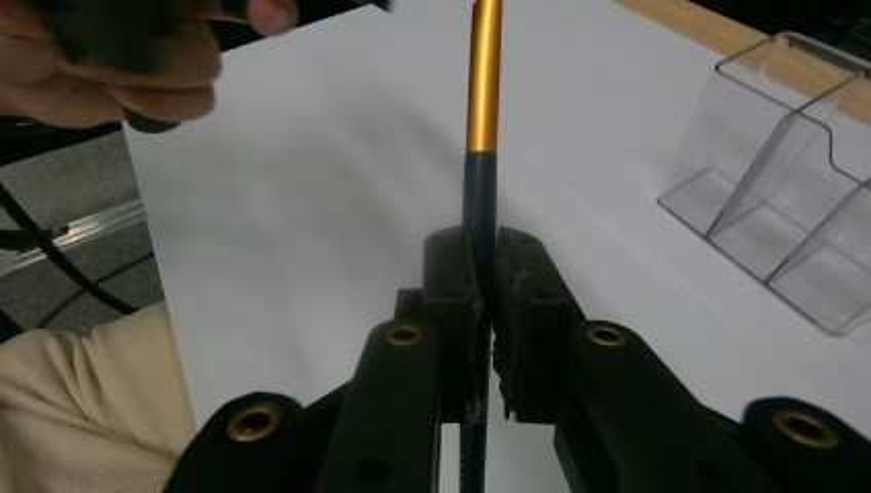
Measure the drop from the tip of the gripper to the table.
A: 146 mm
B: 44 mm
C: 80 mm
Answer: A
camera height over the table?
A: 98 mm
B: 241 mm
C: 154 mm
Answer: B
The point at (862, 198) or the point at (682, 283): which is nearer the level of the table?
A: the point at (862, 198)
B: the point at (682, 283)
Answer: B
